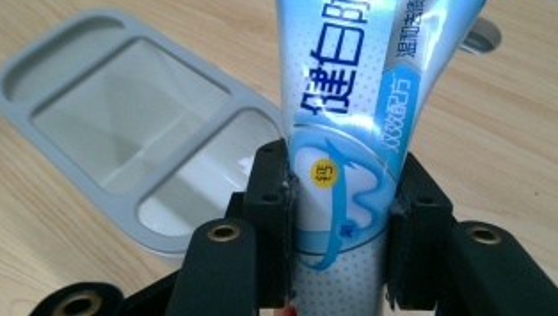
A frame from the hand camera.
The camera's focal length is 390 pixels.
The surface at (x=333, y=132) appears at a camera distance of 81 mm.
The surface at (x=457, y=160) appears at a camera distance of 270 mm.
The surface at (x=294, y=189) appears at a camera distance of 85 mm.
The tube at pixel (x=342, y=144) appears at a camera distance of 81 mm.
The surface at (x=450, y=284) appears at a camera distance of 71 mm.
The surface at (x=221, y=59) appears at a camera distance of 342 mm.
